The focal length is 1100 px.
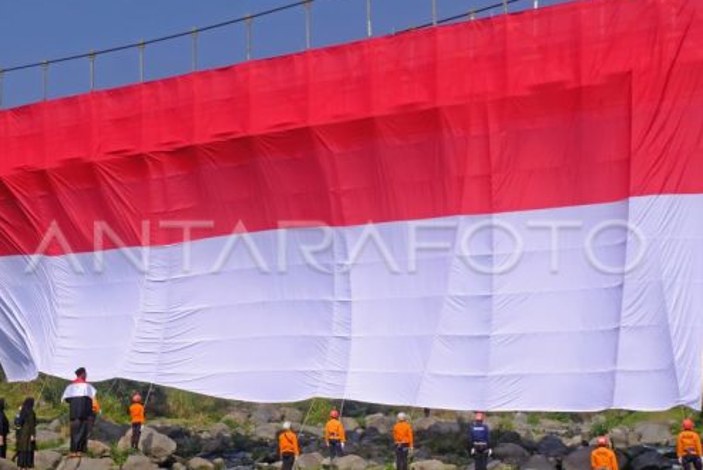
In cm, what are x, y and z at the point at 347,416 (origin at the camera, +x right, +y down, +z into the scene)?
(-16, 805, 4857)

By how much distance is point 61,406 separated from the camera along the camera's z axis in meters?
46.9

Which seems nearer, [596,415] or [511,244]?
[511,244]

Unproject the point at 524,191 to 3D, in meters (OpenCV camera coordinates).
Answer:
(3.98, -1.00, 25.35)

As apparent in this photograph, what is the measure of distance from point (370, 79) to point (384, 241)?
4072mm

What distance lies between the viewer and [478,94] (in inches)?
1021

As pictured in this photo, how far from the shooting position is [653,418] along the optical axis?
47702 mm

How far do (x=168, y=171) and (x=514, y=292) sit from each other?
1066cm

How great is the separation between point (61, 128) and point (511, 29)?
45.9ft

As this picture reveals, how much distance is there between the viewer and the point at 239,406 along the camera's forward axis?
51500 millimetres

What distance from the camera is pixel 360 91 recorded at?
27.5 m

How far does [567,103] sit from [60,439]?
1880cm

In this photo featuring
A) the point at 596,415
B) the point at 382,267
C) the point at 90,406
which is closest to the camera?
the point at 90,406

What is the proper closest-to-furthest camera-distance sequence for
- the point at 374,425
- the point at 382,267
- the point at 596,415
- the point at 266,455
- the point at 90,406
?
the point at 90,406 < the point at 382,267 < the point at 266,455 < the point at 374,425 < the point at 596,415

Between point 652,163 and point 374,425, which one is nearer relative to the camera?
point 652,163

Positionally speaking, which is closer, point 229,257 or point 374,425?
point 229,257

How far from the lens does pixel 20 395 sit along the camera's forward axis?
156 feet

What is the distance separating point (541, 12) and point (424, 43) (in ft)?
9.76

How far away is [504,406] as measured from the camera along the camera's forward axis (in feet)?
81.9

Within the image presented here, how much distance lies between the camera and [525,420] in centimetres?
4862

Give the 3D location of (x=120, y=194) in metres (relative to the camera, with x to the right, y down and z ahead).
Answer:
(-6.59, -1.16, 31.19)

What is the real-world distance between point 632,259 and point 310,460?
411 inches

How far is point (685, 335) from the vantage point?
2314 centimetres
